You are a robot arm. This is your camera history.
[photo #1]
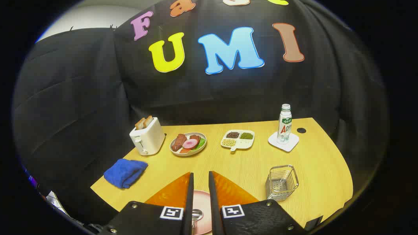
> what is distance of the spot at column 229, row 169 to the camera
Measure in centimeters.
44.7 centimeters.
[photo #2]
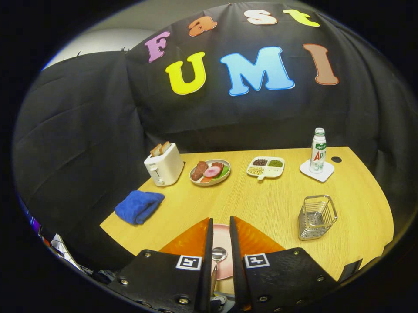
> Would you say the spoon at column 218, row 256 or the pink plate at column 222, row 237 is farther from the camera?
The pink plate.
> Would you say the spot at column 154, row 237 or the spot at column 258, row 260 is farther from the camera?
The spot at column 154, row 237.
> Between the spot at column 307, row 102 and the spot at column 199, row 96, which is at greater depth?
The spot at column 199, row 96.
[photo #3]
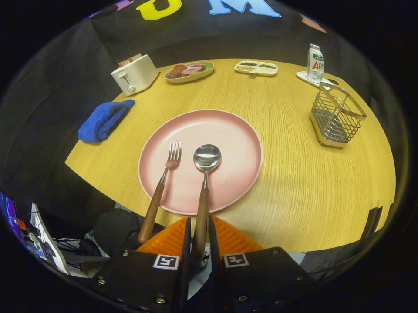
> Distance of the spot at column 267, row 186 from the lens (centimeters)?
18.7 centimeters.
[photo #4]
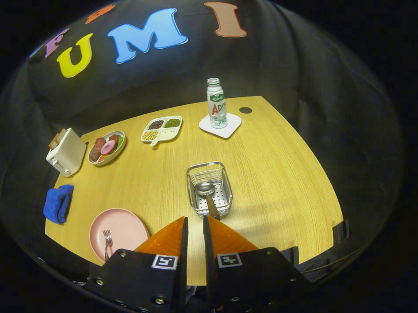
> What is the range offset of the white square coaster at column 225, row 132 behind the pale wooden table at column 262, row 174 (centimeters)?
12.6 centimeters.
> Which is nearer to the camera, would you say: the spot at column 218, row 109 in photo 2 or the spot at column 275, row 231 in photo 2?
The spot at column 275, row 231 in photo 2.
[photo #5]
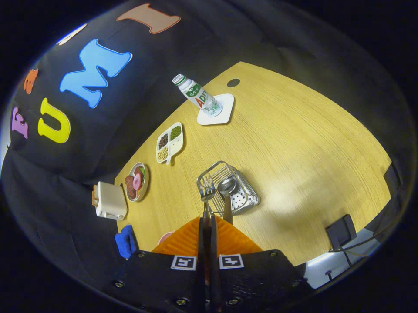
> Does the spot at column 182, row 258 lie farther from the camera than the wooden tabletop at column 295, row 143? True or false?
False.
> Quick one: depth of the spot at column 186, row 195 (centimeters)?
40.2 centimeters.
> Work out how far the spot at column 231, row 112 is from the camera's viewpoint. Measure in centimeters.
42.9 centimeters.
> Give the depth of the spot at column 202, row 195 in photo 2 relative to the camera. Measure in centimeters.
53.2 centimeters.
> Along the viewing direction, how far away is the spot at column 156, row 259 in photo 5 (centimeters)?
5.8 centimeters.
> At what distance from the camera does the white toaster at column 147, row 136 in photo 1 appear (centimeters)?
57.0 centimeters.
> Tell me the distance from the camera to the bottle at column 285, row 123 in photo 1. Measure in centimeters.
48.4 centimeters.
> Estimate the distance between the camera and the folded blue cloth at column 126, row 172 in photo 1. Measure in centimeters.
40.4 centimeters.
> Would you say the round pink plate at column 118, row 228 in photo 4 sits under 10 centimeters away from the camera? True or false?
False.
